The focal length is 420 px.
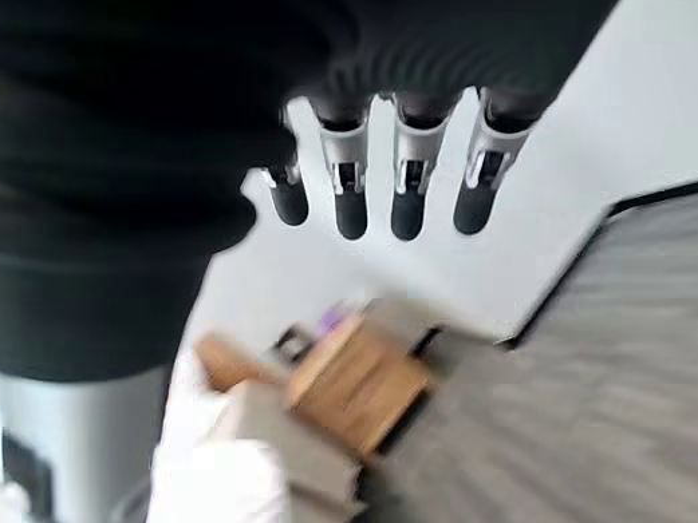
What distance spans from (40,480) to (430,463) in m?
1.340

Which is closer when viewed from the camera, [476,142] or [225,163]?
[225,163]

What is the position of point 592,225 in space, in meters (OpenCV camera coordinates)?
(0.742, -0.107, 1.316)

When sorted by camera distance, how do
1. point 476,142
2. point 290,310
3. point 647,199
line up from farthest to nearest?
point 290,310
point 647,199
point 476,142

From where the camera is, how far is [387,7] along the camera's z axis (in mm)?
65

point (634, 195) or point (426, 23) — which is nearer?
point (426, 23)

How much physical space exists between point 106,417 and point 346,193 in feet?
0.416

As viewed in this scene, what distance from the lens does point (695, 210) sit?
3.379ft

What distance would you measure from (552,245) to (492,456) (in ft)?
2.129

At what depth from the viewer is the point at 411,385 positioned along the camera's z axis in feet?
4.874

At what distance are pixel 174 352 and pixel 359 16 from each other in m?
0.061

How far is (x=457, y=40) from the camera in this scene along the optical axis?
0.073 metres

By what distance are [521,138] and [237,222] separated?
0.333 feet

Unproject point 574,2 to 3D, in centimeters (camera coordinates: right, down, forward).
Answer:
(3.5, -4.0, 7.0)

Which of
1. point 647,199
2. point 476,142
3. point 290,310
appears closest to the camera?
point 476,142

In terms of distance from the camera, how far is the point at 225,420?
1.262m

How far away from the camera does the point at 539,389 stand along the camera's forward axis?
1.056 meters

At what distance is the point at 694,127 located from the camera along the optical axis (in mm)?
948

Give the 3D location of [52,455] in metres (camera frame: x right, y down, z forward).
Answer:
(-0.046, 0.030, 0.062)

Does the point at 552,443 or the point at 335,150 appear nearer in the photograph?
the point at 335,150

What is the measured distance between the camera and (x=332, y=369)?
4.681 feet

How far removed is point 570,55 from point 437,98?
0.123ft

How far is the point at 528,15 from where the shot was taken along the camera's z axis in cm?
7.1
